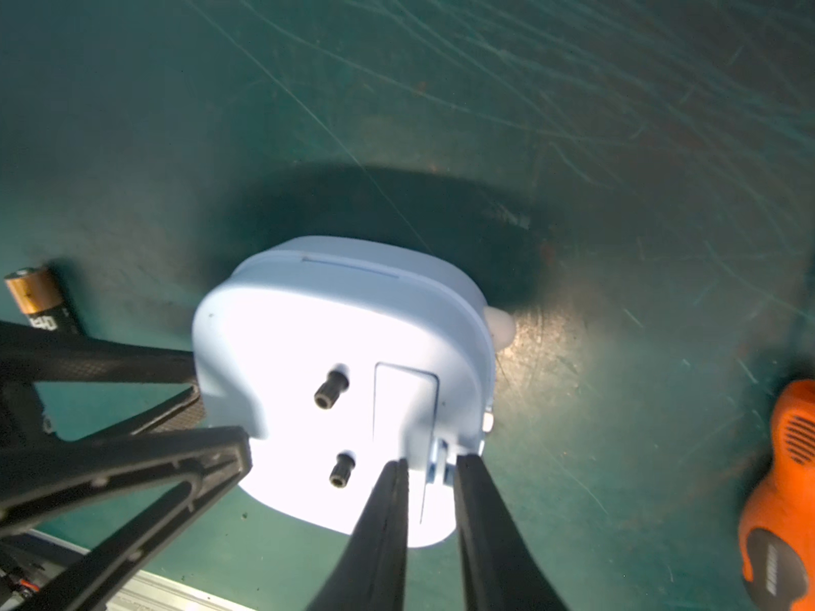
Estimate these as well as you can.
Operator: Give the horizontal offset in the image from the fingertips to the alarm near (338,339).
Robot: Left 2.8 cm.
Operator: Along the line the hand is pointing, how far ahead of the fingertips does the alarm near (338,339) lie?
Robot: ~1.3 cm.
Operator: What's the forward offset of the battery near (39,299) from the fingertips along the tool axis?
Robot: ~7.0 cm.
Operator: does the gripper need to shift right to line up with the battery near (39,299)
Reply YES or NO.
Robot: NO.
